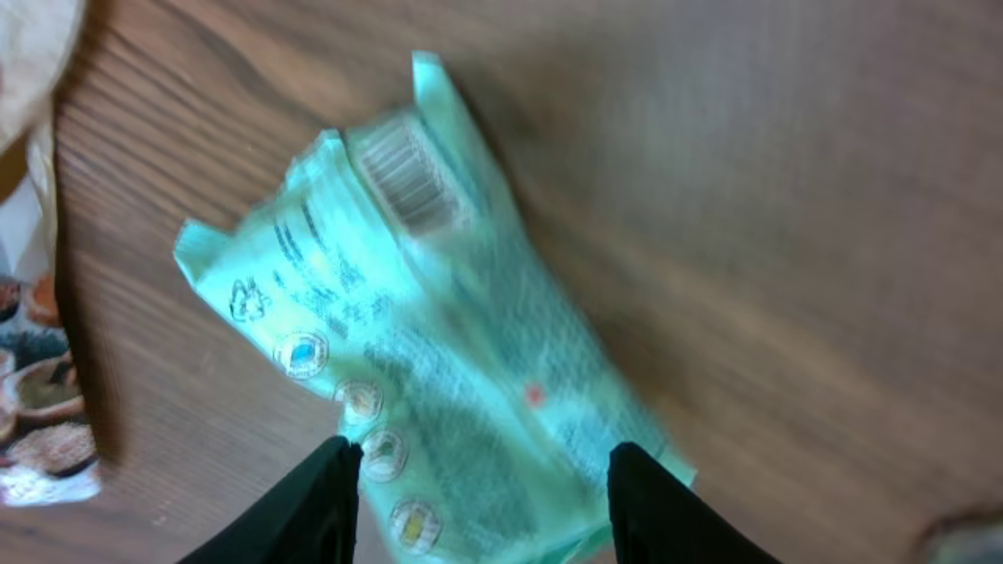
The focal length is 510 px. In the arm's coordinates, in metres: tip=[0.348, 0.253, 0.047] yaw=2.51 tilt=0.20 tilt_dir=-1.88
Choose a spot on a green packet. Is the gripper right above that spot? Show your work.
Green packet: at (455, 345)
Where the gripper would land: (505, 391)
Gap right in the image ≈ -0.012 m
Gap up in the image ≈ 0.011 m
Image right, in the arm's axes = (cos(yaw), sin(yaw)) = (cos(2.51), sin(2.51)) = (-0.807, 0.590)
Image up, in the arm's axes = (-sin(yaw), cos(yaw)) = (-0.590, -0.807)
Move = gap right × image right + gap up × image up = -0.012 × (-0.807, 0.590) + 0.011 × (-0.590, -0.807) = (0.003, -0.016) m
Target = tip + move = (0.348, 0.253) + (0.003, -0.016) = (0.351, 0.237) m
Length of the move = √(0.003² + (-0.016)²) = 0.016 m
Lined up (within 0.02 m)? 0.016 < 0.02, so yes
